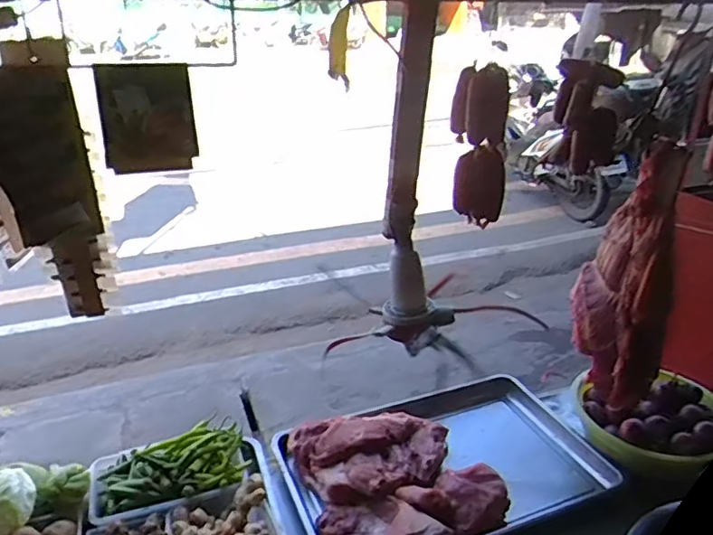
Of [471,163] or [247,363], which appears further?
[247,363]

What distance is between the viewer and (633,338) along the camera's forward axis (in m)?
0.996

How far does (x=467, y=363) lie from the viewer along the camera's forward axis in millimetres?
2692

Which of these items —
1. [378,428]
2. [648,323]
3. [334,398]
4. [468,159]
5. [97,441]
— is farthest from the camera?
[334,398]

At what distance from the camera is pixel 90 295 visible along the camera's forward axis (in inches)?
29.06

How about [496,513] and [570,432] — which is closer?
[496,513]

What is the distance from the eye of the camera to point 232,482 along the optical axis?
1.015 meters

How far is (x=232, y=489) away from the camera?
1013 mm

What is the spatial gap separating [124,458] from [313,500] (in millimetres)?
347

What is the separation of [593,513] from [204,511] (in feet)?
2.173

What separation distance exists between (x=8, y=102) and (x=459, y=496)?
88.7cm

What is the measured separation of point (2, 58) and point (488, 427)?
1086mm

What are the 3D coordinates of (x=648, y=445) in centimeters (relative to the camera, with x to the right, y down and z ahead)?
(53.0, 32.5, 107.8)

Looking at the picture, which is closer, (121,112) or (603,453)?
(121,112)

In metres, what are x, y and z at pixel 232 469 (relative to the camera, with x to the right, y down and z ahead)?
(-0.217, 0.356, 1.044)

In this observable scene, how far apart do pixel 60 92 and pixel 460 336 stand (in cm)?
249.1

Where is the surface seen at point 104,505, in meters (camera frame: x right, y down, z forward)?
(-0.417, 0.394, 0.980)

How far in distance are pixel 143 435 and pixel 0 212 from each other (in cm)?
195.1

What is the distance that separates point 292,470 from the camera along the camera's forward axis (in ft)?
3.715

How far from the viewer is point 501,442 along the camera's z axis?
1.241 metres

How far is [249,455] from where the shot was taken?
1.093m

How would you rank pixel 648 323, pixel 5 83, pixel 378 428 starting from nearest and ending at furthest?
pixel 5 83, pixel 648 323, pixel 378 428

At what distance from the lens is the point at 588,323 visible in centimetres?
108.0
